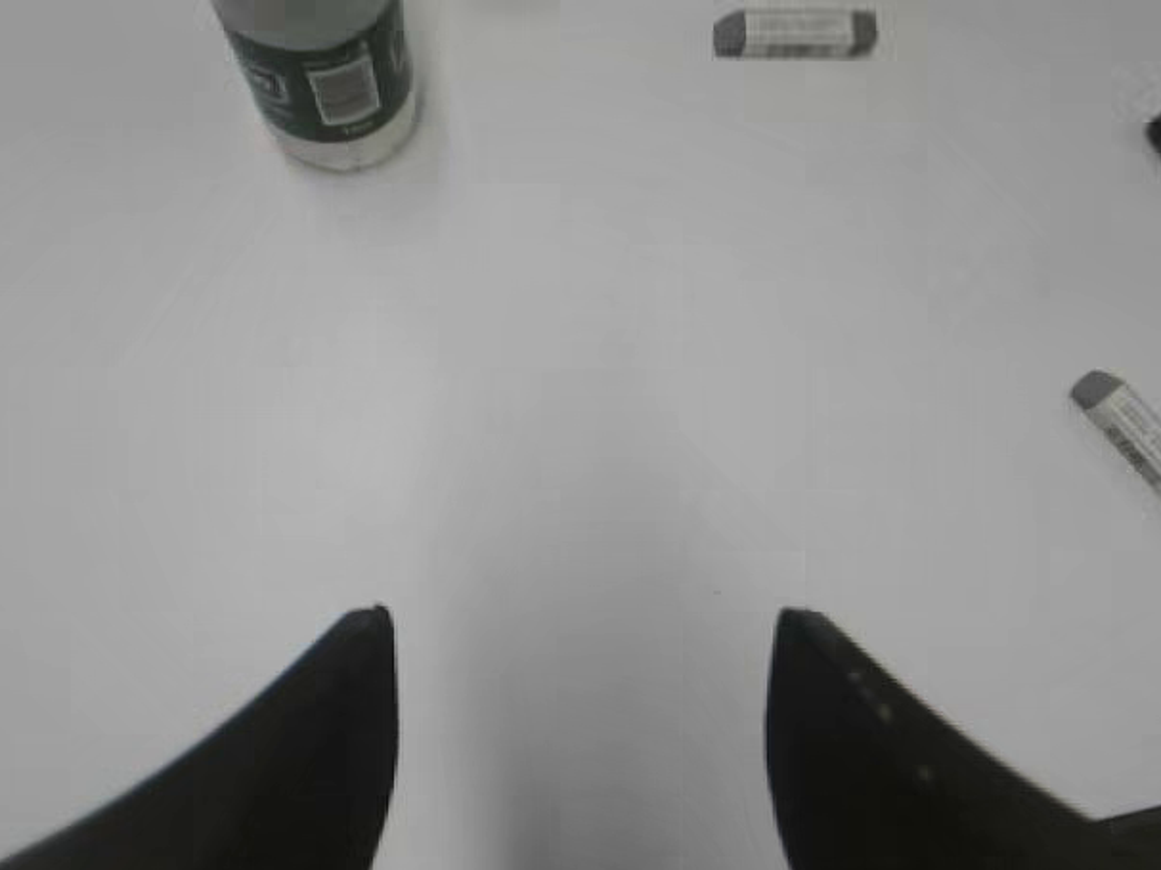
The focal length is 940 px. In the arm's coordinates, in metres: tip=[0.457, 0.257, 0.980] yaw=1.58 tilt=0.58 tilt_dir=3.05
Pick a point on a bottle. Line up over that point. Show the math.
Bottle: pixel (324, 62)
Going straight down, the gripper lands at: (527, 653)
Error right in the picture ~ -0.070 m
Error up in the picture ~ 0.182 m
Picture right, in the arm's axes = (cos(yaw), sin(yaw)) = (cos(1.58), sin(1.58)) = (-0.009, 1.000)
Picture up, in the arm's axes = (-sin(yaw), cos(yaw)) = (-1.000, -0.009)
Move = error right * picture right + error up * picture up = -0.070 * (-0.009, 1.000) + 0.182 * (-1.000, -0.009) = (-0.181, -0.072) m
Goal = tip + move = (0.457, 0.257) + (-0.181, -0.072) = (0.276, 0.185) m
Distance to move = sqrt((-0.181)**2 + (-0.072)**2) = 0.195 m
Already lined up (within 0.02 m)? 0.195 >= 0.02, so no
